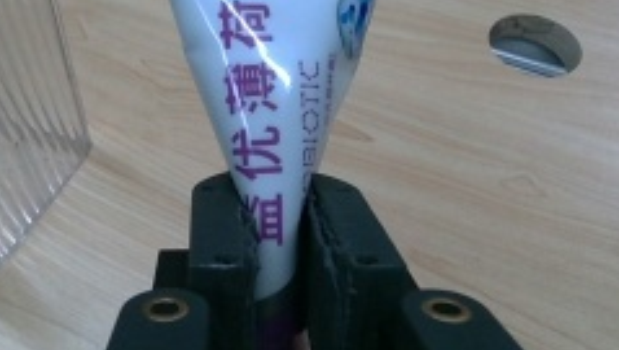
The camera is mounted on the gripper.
Can you tell how much farther the camera is from the surface at x=550, y=84 than from the surface at x=288, y=237?
9.1 inches.
how far past the surface at x=19, y=11 is the surface at x=459, y=221, depth-wise
3.7 inches.
Depth estimate for the surface at x=78, y=320, please.
8.8 inches.
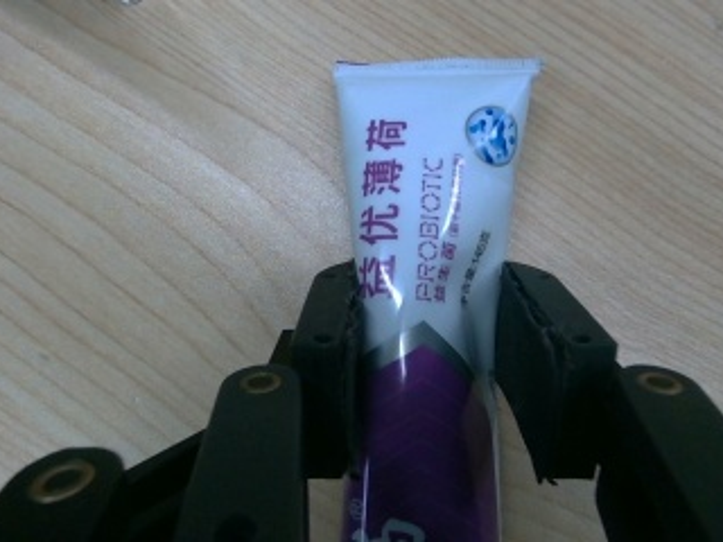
Depth estimate for the surface at x=658, y=256, please.
4.3 inches.
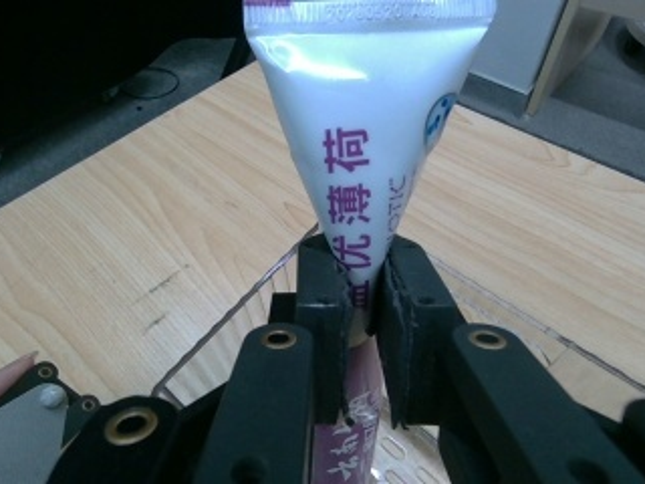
Depth estimate for the surface at x=627, y=232, please.
11.4 inches.
